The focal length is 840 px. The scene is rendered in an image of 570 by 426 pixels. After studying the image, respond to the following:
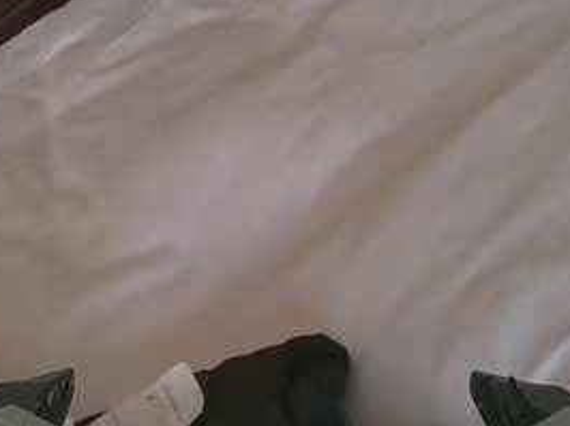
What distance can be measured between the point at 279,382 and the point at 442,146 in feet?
0.640

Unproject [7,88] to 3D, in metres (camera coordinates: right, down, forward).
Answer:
(-0.455, -0.204, 1.350)

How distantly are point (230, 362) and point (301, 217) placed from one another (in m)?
0.147

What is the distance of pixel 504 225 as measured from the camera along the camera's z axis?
0.454 metres

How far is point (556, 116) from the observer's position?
1.614 ft

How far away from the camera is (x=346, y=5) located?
0.776m

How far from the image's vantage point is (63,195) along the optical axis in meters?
0.832

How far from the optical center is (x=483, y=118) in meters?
0.528

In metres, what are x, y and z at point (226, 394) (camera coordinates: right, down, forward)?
(-0.031, 0.096, 0.445)

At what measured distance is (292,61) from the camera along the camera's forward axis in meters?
0.760

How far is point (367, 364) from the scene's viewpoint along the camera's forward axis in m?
0.441

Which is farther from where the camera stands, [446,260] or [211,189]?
[211,189]

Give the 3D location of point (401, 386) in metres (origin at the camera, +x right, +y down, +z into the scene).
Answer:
(0.057, 0.085, 0.418)

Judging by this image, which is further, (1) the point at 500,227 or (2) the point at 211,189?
(2) the point at 211,189

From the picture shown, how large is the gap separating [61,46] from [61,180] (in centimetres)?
57.3

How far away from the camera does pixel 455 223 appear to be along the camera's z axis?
479 millimetres

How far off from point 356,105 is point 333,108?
2.3 centimetres

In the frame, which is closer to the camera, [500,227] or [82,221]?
[500,227]

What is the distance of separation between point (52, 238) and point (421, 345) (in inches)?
17.66

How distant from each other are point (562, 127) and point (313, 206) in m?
0.174

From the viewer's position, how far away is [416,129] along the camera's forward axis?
574 mm
